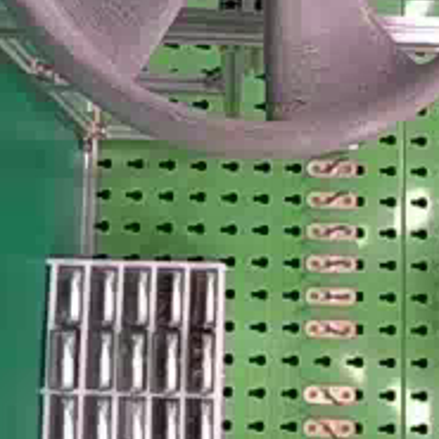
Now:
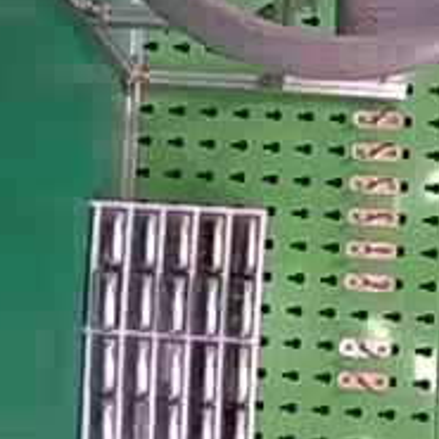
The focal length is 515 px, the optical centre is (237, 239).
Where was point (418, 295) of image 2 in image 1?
[379, 339]
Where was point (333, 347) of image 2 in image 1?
[297, 395]
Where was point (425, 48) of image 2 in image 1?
[349, 130]
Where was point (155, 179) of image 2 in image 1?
[114, 232]
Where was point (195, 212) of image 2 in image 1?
[153, 267]
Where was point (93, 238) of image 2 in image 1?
[50, 297]
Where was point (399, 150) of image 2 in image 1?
[354, 197]
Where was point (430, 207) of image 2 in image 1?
[386, 252]
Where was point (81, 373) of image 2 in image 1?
[40, 437]
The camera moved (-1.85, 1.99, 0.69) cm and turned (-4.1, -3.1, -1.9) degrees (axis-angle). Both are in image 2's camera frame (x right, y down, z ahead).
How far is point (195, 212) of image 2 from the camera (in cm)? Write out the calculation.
In image 1: (153, 267)
Lens distortion: small
Without the rotation = (153, 267) rotated by (4.1, 3.1, 1.9) degrees = (181, 228)
Parallax in y = 228 - 212 = 16 px
Pixels from centre = 228 - 239 = -11 px
Depth = (focal length * move down - pixels from centre * move ahead) / parallax = (515 * 1.99 - (-11) * 0.69) / 16 = (1024.85 - (-7.59)) / 16 = 1032.44 / 16 = 64.5 cm
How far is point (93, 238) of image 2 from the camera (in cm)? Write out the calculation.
In image 1: (50, 297)
Lens distortion: small
Without the rotation = (50, 297) rotated by (4.1, 3.1, 1.9) degrees = (81, 254)
Parallax in y = 254 - 238 = 16 px
Pixels from centre = 254 - 239 = 15 px
Depth = (focal length * move down - pixels from centre * move ahead) / parallax = (515 * 1.99 - 15 * 0.69) / 16 = (1024.85 - 10.35) / 16 = 1014.5 / 16 = 63.4 cm
